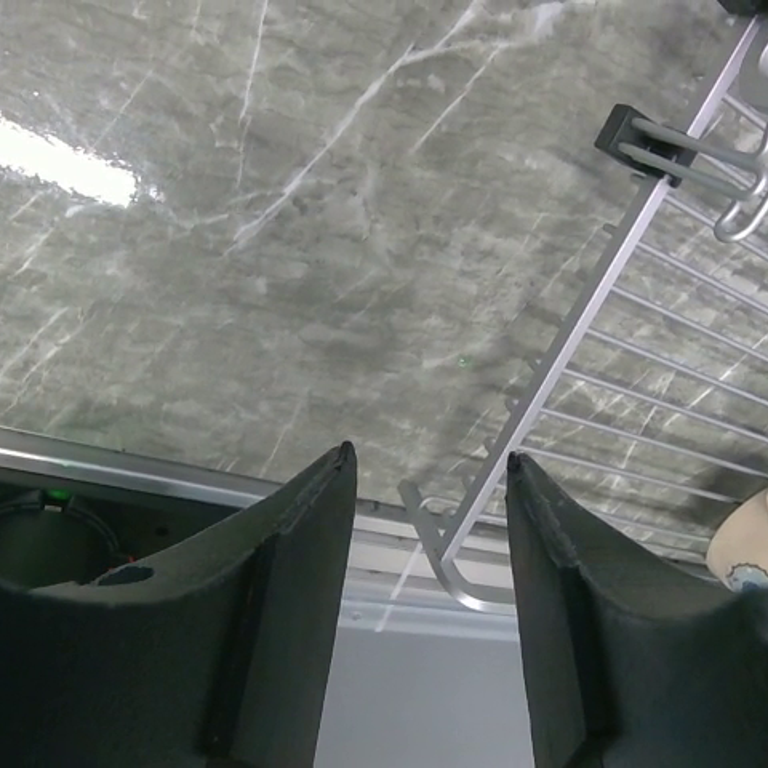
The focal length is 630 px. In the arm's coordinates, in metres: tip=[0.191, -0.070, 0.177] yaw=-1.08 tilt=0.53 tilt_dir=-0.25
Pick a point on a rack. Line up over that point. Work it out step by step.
Rack: pixel (714, 336)
Where the gripper would land: (311, 258)
Gap right in the image: about 0.245 m
Gap up in the image: about -0.073 m
Image right, in the arm's axes = (cos(yaw), sin(yaw)) = (cos(-1.08), sin(-1.08)) = (0.471, -0.882)
Image up, in the arm's axes = (-sin(yaw), cos(yaw)) = (0.882, 0.471)
Move = gap right * image right + gap up * image up = 0.245 * (0.471, -0.882) + (-0.073) * (0.882, 0.471) = (0.051, -0.250) m
Goal = tip + move = (0.191, -0.070) + (0.051, -0.250) = (0.242, -0.320) m
Length of the move = sqrt(0.051^2 + (-0.250)^2) = 0.255 m
Lined up to begin with (within 0.02 m)? 0.255 >= 0.02, so no
